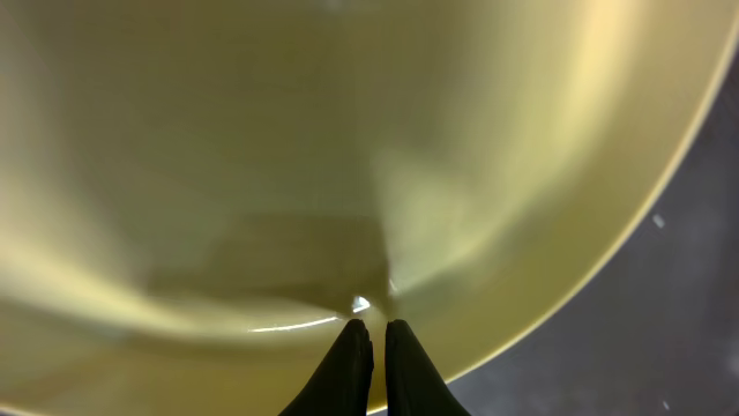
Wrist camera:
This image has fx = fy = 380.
Operator: What's the depth to point column 367, row 201? (in mm)
Robot: 96 mm
Operator: Quick one: depth of point column 297, row 350? (in mm)
Robot: 108 mm
Operator: Estimate how far from the lens point column 497, row 191 is. (in mm)
Robot: 102 mm
Operator: how far away is point column 616, row 81 from the camera in this shot
(in mm)
Robot: 95 mm
Operator: Checking: how far is point column 263, row 259 from my camera right now? (in mm)
Robot: 98 mm
Operator: What is the distance between the camera and point column 207, row 326? (in mm)
Robot: 103 mm
Operator: Let me know the depth of point column 395, row 312. (in mm)
Robot: 109 mm
